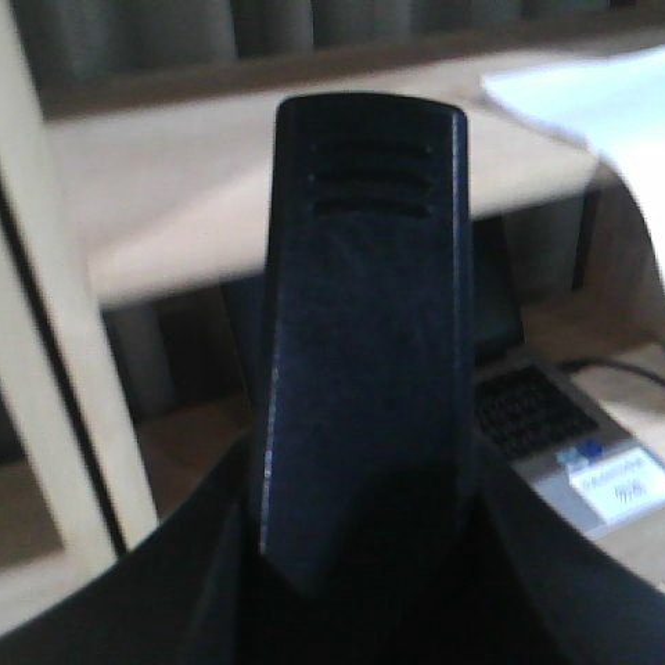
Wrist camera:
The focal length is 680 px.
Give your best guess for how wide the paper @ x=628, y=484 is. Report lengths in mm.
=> about 56 mm
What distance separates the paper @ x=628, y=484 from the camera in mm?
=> about 585 mm
